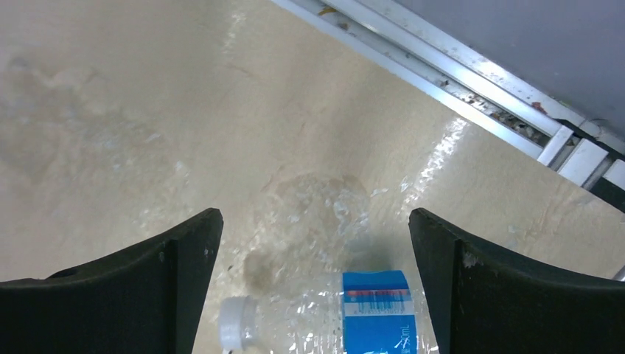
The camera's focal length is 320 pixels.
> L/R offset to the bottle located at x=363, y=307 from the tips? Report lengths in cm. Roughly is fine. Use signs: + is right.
3
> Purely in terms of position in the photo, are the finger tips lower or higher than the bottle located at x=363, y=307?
higher
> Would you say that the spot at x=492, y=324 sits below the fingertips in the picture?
yes
